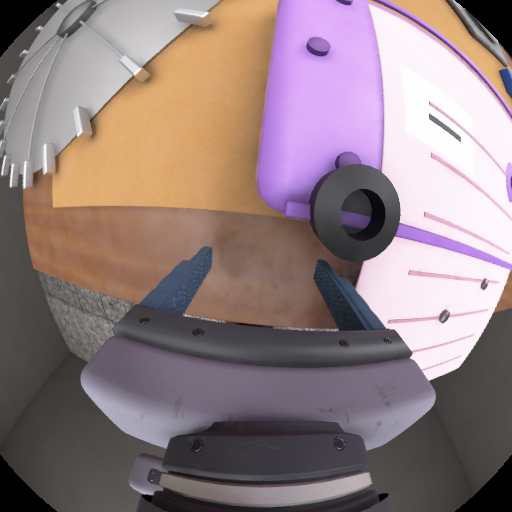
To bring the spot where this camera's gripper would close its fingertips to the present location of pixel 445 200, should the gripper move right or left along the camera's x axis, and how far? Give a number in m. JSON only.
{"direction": "right", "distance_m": 0.185}

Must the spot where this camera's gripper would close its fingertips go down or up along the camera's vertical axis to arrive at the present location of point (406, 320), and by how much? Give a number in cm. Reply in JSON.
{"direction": "down", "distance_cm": 6.7}

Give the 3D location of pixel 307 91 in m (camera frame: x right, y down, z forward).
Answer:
(0.040, -0.128, 0.110)

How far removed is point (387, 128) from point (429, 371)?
1.347ft

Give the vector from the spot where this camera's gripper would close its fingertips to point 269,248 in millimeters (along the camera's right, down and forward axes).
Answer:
(7, -17, 29)

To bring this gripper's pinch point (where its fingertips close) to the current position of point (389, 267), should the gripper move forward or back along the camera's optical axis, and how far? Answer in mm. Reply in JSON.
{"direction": "back", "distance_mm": 55}

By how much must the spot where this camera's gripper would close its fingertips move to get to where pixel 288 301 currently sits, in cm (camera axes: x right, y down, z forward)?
(3.6, 5.4, 5.3)

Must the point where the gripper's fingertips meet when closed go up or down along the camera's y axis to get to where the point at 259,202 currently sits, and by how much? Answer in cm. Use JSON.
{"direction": "up", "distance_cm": 6.8}

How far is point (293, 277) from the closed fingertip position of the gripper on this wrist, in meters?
0.060

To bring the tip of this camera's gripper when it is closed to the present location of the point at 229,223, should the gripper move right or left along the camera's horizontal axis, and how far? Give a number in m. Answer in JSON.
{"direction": "left", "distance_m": 0.040}

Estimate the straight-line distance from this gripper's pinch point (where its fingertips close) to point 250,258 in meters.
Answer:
0.037

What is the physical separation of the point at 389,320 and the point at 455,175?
0.179 m

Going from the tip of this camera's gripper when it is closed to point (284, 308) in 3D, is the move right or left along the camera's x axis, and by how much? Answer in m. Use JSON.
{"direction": "right", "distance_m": 0.031}

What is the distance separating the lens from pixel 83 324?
4.386 feet

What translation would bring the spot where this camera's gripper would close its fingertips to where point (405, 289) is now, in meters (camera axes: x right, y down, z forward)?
(0.147, 0.027, -0.048)

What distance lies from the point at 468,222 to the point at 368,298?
0.559ft

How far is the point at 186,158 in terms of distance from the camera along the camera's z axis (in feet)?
0.652

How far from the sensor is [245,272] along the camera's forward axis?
248 millimetres

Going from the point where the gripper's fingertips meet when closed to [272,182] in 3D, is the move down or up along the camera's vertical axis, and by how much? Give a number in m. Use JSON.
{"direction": "up", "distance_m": 0.064}

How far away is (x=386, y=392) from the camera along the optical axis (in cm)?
4.3
